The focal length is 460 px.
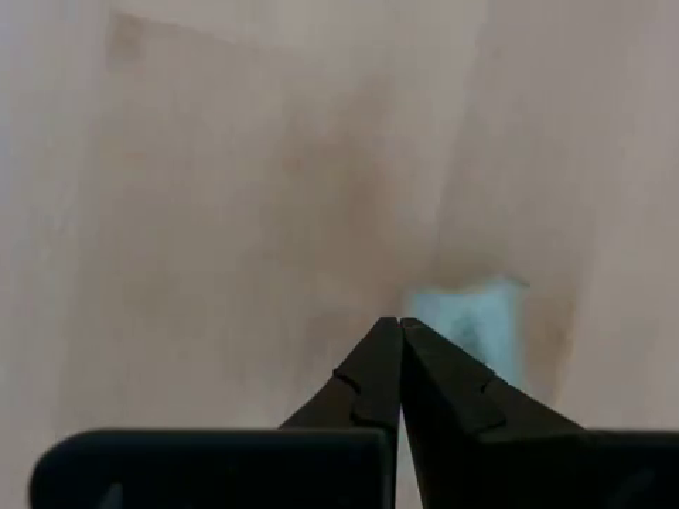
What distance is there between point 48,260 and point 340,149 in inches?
3.04

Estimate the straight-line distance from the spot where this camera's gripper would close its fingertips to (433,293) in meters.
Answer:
0.020

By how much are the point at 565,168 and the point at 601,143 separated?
1.2cm

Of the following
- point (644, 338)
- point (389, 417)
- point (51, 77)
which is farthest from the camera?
point (644, 338)

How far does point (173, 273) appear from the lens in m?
0.117

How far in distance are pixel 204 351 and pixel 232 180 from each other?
0.147 feet

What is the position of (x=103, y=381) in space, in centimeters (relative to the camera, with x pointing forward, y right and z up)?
(11.9, -6.1, -3.3)

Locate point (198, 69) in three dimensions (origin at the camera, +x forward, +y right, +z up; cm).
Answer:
(11.1, -3.4, 4.4)

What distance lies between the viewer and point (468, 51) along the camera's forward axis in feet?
0.378

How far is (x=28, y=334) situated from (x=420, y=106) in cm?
11.4

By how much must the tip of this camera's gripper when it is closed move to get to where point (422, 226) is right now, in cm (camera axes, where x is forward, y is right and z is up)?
(1.1, 0.8, 2.6)

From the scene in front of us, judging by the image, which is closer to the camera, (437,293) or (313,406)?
(313,406)

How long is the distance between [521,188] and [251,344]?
83 millimetres

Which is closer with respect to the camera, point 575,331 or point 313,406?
point 313,406

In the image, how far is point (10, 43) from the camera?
107mm

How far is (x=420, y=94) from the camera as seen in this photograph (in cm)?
11.6

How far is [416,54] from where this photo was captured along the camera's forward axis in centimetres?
11.4

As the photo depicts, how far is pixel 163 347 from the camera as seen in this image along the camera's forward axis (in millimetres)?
119

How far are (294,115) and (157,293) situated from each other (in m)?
0.057

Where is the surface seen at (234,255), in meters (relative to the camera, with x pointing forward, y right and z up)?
(0.117, -0.027, 0.000)

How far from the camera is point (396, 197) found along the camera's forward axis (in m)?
0.119

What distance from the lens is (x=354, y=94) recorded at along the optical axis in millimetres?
114

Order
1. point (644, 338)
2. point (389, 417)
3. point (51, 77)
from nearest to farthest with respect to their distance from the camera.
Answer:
1. point (389, 417)
2. point (51, 77)
3. point (644, 338)

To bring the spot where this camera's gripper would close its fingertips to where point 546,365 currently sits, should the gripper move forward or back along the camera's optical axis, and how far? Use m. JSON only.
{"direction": "forward", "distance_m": 0.019}

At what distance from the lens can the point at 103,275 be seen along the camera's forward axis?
0.379 feet

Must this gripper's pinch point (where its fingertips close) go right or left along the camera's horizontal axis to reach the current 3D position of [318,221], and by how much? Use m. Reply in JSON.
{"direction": "left", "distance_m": 0.019}
